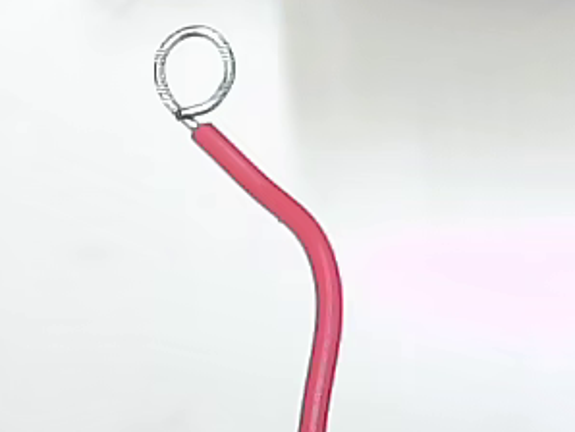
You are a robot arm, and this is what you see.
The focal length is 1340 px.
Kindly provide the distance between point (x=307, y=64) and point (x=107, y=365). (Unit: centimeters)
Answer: Around 8.8 centimeters.
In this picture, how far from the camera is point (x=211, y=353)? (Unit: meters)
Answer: It's 0.289 meters away.
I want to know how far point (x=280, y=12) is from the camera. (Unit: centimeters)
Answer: The depth is 32.8 centimeters.
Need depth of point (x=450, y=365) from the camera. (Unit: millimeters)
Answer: It's 281 millimeters away.
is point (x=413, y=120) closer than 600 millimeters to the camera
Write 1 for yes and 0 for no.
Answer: 1
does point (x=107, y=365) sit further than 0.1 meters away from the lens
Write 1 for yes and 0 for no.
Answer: 1
